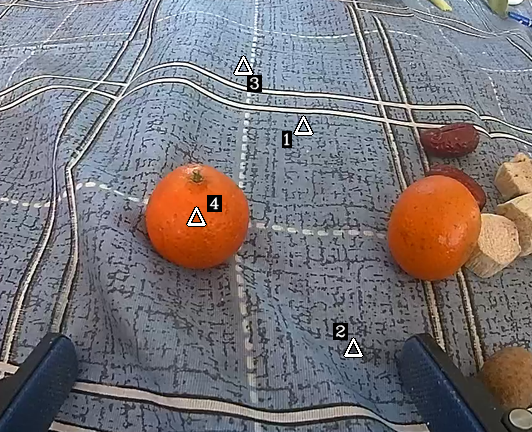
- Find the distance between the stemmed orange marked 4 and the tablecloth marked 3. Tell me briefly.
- It's about 128 millimeters.
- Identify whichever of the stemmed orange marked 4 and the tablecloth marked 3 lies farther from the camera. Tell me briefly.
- It's the tablecloth.
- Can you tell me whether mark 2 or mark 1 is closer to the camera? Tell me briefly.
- The nearer one is mark 2.
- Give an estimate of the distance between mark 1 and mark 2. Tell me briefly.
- 104 millimeters
